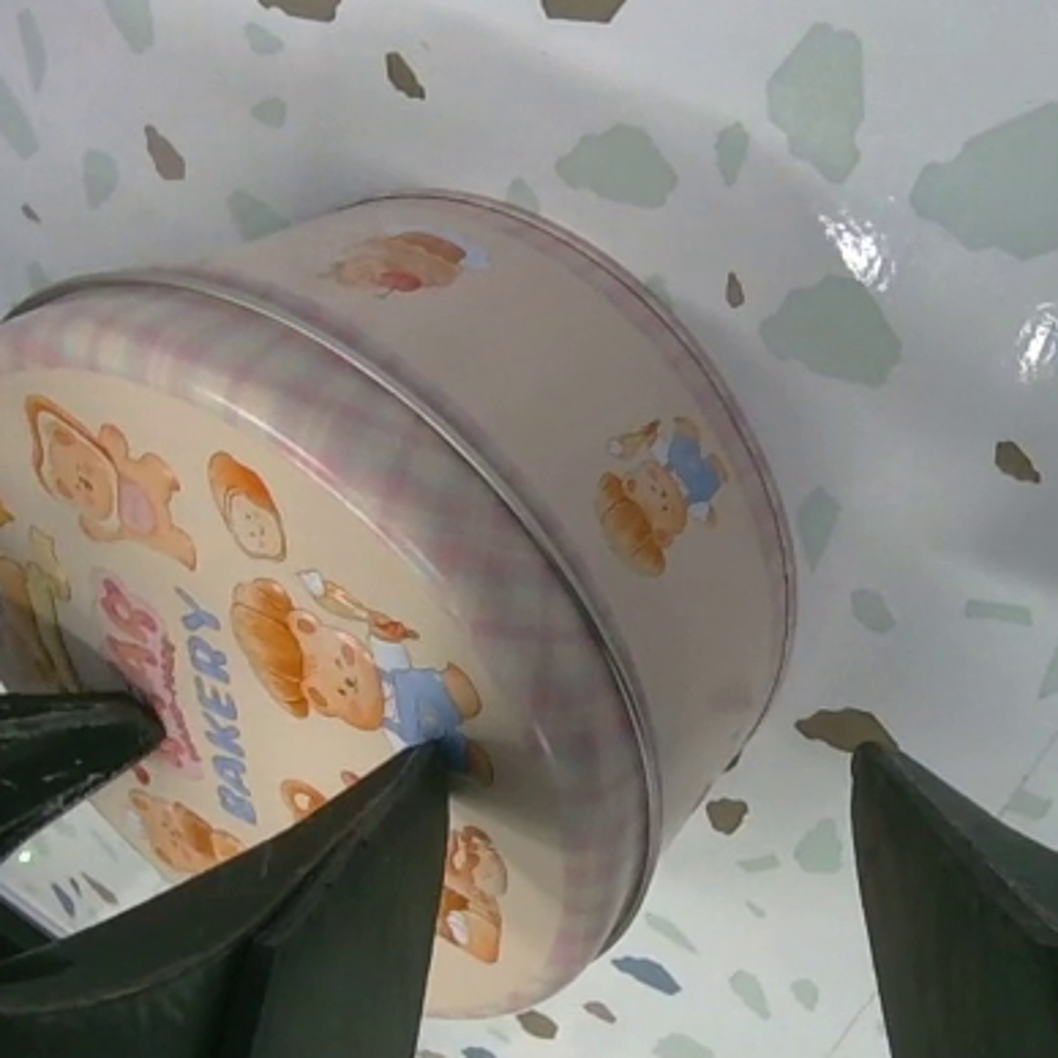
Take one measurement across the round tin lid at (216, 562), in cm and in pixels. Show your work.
Real span ≈ 12.1 cm
Edge pixels: (3, 325), (579, 966)
Apparent span = √((579 − 3)² + (966 − 325)²) = 862 px
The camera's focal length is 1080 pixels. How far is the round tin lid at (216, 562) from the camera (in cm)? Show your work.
Distance = focal length × real span ÷ apparent span = 1080 × 12.1 ÷ 862 = 15.2 cm
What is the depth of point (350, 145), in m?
0.187
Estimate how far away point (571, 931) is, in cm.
15.7
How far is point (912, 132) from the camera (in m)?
0.143
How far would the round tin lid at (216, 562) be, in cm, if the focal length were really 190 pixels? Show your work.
Distance = focal length × real span ÷ apparent span = 190 × 12.1 ÷ 862 = 2.7 cm
